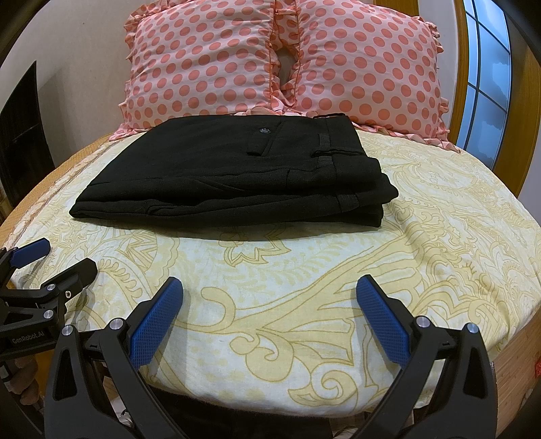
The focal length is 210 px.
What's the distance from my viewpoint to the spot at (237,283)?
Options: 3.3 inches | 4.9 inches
4.9 inches
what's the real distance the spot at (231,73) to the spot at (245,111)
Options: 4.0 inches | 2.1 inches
4.0 inches
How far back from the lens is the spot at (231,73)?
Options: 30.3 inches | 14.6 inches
14.6 inches
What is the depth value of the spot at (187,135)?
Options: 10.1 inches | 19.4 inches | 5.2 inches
10.1 inches
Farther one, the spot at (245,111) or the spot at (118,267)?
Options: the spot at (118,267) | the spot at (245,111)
the spot at (245,111)
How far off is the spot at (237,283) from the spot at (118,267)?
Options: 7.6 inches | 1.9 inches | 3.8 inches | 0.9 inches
3.8 inches
